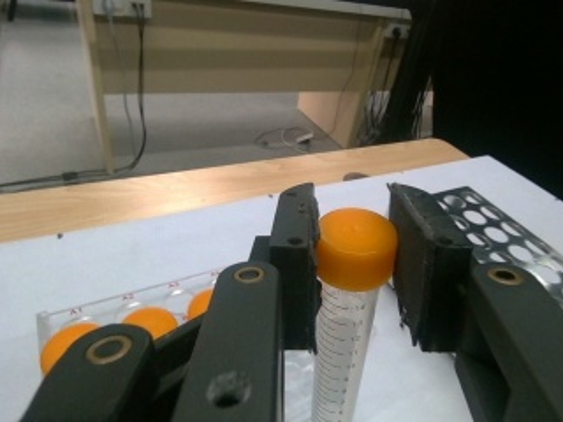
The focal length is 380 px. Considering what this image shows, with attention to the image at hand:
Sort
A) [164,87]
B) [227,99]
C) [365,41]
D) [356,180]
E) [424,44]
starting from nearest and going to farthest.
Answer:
[356,180]
[424,44]
[164,87]
[365,41]
[227,99]

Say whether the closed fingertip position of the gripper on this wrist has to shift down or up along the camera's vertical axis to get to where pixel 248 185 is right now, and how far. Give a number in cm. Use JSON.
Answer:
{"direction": "up", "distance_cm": 3.9}

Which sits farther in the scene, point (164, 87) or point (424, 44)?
point (164, 87)

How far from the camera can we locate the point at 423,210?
8.7 centimetres

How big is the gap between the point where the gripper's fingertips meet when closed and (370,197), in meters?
0.35

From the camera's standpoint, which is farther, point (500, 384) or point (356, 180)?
point (356, 180)

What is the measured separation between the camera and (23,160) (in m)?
1.62

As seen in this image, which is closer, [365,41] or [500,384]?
[500,384]

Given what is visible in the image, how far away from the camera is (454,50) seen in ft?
4.36

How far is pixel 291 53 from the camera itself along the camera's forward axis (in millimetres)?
1569

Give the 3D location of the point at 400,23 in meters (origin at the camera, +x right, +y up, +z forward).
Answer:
(0.532, 0.838, 1.662)

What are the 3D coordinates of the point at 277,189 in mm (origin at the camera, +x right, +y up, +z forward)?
(-4, 27, 472)

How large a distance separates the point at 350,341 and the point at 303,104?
2.32 meters

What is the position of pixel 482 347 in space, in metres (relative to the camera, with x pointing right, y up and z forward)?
(0.037, -0.025, 0.068)

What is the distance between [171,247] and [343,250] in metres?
0.28

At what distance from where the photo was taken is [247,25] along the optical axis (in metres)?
1.44

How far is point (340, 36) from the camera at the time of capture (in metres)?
1.60

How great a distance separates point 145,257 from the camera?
32.9cm

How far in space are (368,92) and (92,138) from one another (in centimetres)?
130.4

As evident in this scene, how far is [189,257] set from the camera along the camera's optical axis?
0.34m

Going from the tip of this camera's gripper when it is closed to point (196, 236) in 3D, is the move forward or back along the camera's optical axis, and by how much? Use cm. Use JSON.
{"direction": "forward", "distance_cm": 24.5}

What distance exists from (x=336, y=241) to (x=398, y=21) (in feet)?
6.06

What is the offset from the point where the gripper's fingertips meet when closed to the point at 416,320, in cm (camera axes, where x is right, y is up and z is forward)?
(1.0, -1.6, -3.3)

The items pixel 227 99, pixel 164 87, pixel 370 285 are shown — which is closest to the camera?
pixel 370 285

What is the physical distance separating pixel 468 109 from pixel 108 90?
1291mm

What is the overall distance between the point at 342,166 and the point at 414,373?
326 millimetres

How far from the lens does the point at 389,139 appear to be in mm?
1557
